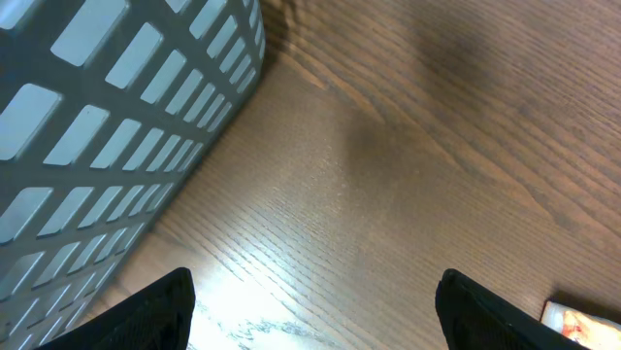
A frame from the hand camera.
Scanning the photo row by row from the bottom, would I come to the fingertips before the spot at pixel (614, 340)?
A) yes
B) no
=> B)
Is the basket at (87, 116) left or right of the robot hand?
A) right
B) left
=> B)
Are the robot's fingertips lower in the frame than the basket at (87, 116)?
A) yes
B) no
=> A)
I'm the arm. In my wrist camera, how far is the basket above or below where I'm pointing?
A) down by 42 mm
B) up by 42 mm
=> B)
